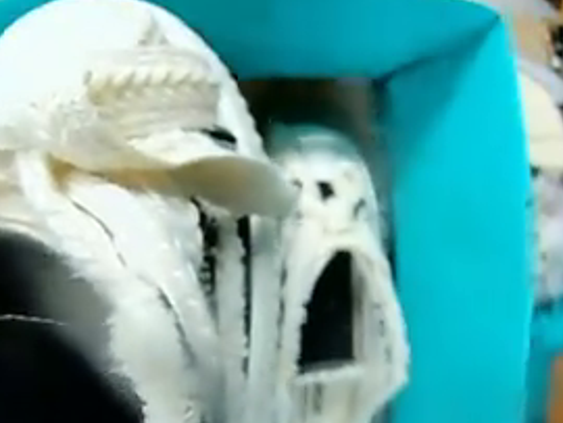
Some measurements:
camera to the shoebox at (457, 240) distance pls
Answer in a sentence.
From the viewpoint of this photo, the shoebox at (457, 240) is 27.7 centimeters away.
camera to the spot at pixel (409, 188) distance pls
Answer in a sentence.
From the viewpoint of this photo, the spot at pixel (409, 188) is 32.4 centimeters away.
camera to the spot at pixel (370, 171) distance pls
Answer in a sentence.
From the viewpoint of this photo, the spot at pixel (370, 171) is 35.4 centimeters away.
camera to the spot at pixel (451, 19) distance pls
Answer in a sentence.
From the viewpoint of this photo, the spot at pixel (451, 19) is 23.4 centimeters away.
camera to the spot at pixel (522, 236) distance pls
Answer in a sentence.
From the viewpoint of this photo, the spot at pixel (522, 236) is 22.7 centimeters away.
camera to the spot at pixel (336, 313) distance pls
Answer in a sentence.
From the viewpoint of this photo, the spot at pixel (336, 313) is 28.1 centimeters away.
